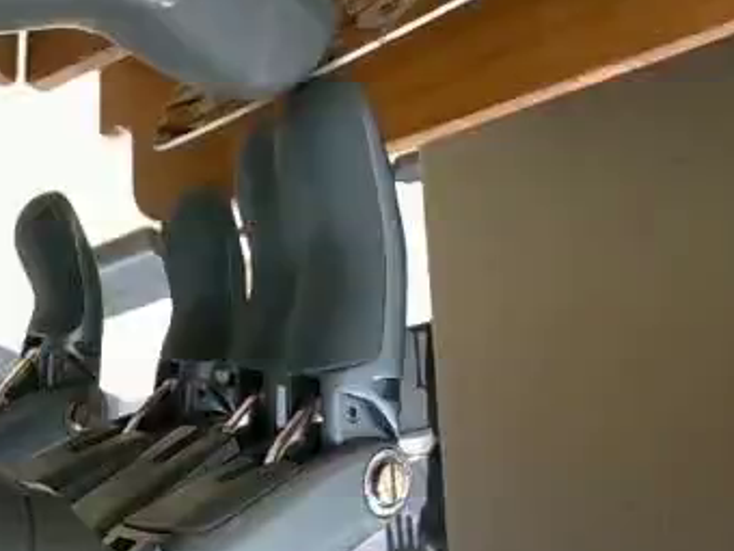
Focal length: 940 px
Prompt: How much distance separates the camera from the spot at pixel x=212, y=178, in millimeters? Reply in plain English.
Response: The z-distance from the camera to the spot at pixel x=212, y=178 is 171 millimeters.

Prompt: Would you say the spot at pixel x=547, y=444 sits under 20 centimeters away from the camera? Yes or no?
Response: no

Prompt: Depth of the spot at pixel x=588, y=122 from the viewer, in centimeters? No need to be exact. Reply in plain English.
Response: From the lens, the spot at pixel x=588, y=122 is about 32 centimeters away.

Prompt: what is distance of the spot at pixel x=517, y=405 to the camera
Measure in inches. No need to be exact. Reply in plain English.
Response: The spot at pixel x=517, y=405 lies at roughly 11 inches from the camera.

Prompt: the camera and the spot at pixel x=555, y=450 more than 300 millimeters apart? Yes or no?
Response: no

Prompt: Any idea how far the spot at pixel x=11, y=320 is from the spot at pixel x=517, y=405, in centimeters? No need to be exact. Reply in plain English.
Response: The direct distance between the spot at pixel x=11, y=320 and the spot at pixel x=517, y=405 works out to 37 centimeters.

